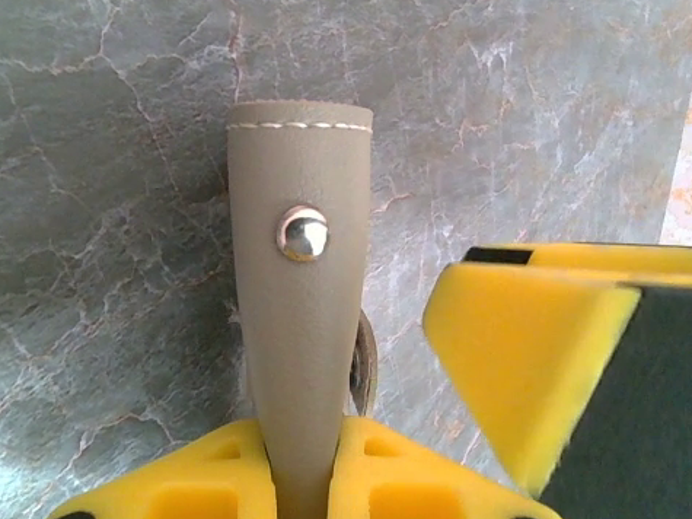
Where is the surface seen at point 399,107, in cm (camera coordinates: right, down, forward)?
(1.7, -4.8, 18.0)

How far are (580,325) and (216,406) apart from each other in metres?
0.095

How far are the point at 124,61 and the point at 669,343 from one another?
4.06 inches

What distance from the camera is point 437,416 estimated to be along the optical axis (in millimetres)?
255

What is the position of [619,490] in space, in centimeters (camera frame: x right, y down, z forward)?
(3.9, 3.3, 8.7)

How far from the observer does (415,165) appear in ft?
0.639

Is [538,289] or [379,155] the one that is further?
[379,155]

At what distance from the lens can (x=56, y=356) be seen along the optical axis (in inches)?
4.33

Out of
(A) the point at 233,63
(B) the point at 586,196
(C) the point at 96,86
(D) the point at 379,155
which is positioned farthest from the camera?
(B) the point at 586,196

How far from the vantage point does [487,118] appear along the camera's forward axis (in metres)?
0.226

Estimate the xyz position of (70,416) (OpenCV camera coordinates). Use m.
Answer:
(-0.057, 0.033, 0.116)

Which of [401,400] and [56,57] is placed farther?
[401,400]

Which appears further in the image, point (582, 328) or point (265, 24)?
point (265, 24)

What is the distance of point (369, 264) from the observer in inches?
7.36

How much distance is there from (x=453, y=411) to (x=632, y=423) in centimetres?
18.7

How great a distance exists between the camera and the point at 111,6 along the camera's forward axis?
4.00 inches

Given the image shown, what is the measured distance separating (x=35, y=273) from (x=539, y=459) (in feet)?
0.303

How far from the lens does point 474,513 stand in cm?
6.5

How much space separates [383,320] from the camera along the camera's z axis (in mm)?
202

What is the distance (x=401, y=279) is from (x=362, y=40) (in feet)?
0.273

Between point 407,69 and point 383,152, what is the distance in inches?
1.06

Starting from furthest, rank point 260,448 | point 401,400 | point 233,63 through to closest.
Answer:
point 401,400 > point 233,63 > point 260,448

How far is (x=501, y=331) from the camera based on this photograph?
0.102 metres
